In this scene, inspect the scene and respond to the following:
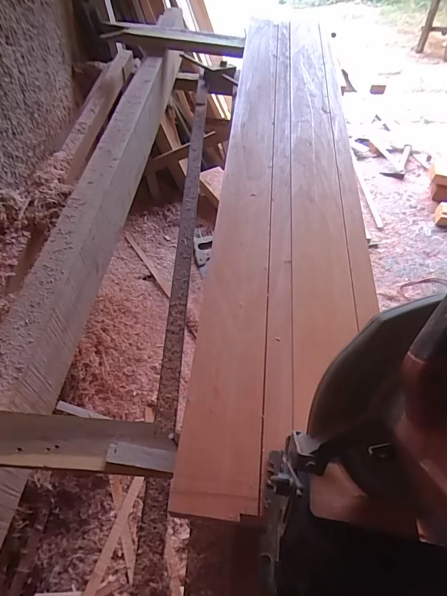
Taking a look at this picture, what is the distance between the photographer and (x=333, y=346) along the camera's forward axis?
0.436 meters

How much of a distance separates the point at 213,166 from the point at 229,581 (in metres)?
1.611

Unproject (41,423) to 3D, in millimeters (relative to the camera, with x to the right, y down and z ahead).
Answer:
(-201, 139, 414)

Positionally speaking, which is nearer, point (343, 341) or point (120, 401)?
point (343, 341)

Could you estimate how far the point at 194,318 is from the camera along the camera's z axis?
128.2 centimetres

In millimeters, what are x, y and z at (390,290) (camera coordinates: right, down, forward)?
(657, -29, 1480)

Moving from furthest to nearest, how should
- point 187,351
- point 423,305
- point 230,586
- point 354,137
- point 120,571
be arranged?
point 354,137 → point 187,351 → point 120,571 → point 230,586 → point 423,305

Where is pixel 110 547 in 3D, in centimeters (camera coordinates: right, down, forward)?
(-22.2, 48.9, 73.7)

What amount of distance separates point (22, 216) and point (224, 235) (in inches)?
17.38

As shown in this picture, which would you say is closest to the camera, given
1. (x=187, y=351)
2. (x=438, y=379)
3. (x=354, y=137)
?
(x=438, y=379)

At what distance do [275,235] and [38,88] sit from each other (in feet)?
2.885

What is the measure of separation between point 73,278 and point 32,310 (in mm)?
89

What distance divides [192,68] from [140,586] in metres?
1.337

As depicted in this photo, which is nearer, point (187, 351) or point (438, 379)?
point (438, 379)

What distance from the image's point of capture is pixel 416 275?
1531 millimetres

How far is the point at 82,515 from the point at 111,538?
7.9cm

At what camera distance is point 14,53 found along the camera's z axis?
889 millimetres

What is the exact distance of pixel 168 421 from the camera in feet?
1.785

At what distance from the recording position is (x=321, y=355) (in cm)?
42.9

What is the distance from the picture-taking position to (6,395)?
46.6cm

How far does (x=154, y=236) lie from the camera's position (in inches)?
61.94

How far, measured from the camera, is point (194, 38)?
1.042 metres

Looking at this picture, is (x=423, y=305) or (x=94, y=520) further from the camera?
(x=94, y=520)
